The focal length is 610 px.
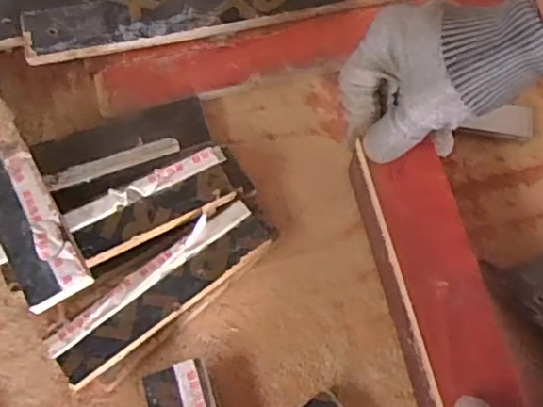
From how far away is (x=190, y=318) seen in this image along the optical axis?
1.410ft

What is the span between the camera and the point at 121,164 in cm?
42.7

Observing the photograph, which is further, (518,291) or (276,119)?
(276,119)

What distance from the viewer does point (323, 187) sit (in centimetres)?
47.3

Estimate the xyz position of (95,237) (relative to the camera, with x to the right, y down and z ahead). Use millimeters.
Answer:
(-119, 23, 414)

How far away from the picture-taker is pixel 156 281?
16.28 inches

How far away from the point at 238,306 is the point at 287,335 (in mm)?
40

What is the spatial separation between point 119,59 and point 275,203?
0.569 ft

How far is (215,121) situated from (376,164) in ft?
0.453

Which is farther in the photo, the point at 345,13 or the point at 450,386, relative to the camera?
the point at 345,13

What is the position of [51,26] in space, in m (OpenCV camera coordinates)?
(-0.174, -0.140, 0.482)

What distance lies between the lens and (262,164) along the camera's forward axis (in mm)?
475

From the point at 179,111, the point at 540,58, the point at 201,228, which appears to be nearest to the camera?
the point at 540,58

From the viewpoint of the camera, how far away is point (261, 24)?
49.9 cm

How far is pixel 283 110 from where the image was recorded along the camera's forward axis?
49.4 centimetres

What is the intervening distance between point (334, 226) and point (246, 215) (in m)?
0.069

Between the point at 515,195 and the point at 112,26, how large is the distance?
0.339m

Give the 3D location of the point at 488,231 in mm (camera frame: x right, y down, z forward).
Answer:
(162, 21, 462)

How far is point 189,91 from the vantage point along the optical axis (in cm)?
48.5

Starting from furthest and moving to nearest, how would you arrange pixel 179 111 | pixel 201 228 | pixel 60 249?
pixel 179 111
pixel 201 228
pixel 60 249

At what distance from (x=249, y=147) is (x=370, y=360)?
18.2cm

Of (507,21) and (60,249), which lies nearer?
(507,21)

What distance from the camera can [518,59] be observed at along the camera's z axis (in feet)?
1.109
